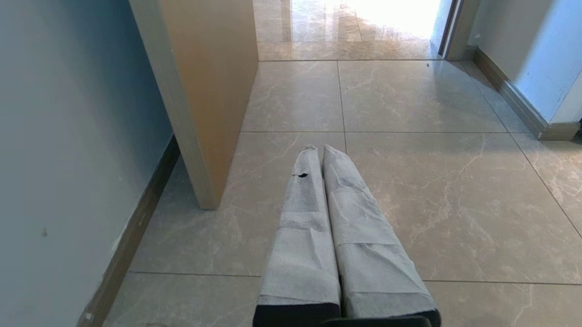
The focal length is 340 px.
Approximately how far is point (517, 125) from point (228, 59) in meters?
1.086

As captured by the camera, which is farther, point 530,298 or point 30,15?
point 530,298

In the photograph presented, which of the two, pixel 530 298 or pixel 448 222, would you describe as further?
pixel 448 222

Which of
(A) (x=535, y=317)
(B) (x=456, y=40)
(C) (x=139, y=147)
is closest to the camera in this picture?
(A) (x=535, y=317)

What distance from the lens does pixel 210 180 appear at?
928 millimetres

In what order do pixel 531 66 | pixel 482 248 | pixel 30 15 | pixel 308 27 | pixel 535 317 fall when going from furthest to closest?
pixel 308 27
pixel 531 66
pixel 482 248
pixel 535 317
pixel 30 15

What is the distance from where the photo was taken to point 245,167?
3.776ft

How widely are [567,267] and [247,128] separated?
105.9cm

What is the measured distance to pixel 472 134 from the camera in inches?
48.85

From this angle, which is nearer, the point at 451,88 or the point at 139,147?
the point at 139,147

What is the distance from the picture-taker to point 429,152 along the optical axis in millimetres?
1174

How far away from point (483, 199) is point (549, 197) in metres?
0.197

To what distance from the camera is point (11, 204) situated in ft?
1.786

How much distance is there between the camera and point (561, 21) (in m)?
1.119

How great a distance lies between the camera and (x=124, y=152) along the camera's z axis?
0.884 meters

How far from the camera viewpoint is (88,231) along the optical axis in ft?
2.414

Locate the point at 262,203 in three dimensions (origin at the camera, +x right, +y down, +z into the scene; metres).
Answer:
(-0.086, 0.122, 1.024)

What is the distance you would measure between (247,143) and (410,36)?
4.154 ft

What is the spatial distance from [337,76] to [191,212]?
3.197 feet

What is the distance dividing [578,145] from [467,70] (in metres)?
0.604

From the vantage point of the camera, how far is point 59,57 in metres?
0.657

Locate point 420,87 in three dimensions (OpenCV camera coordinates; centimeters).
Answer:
(57.0, -33.5, 150.8)

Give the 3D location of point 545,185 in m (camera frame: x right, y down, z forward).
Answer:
(0.785, 0.068, 1.037)
